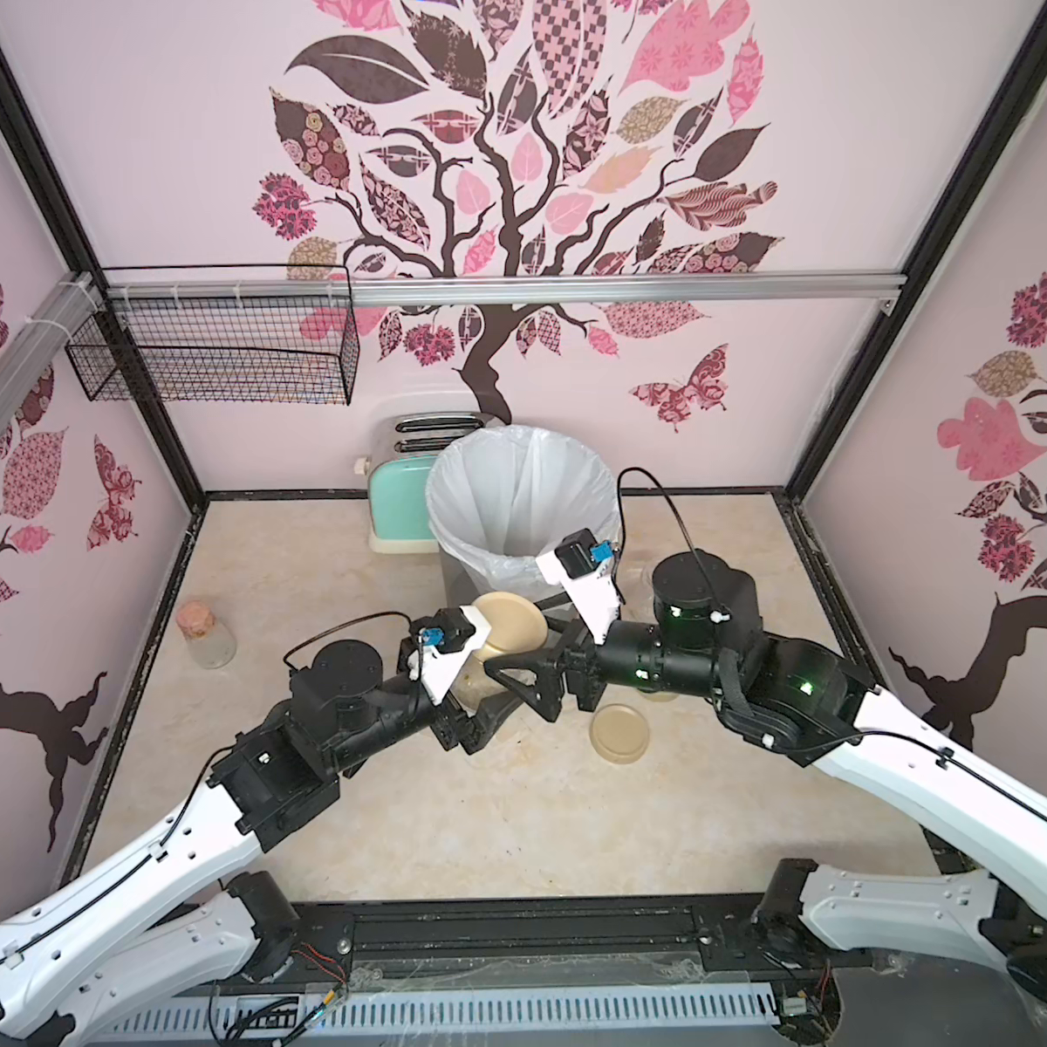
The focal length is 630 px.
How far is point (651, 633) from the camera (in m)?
0.532
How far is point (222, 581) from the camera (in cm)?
110.3
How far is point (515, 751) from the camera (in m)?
0.911
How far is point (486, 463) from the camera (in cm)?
94.1
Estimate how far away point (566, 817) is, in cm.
86.2
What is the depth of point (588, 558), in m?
0.517
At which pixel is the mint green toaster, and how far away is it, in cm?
(399, 477), 102.5 cm
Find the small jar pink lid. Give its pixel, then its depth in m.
(208, 638), 0.938 m
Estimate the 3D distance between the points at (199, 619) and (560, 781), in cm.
56.7
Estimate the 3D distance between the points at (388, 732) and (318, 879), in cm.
37.0
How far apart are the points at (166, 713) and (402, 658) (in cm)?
51.8
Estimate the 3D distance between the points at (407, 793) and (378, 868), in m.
0.101
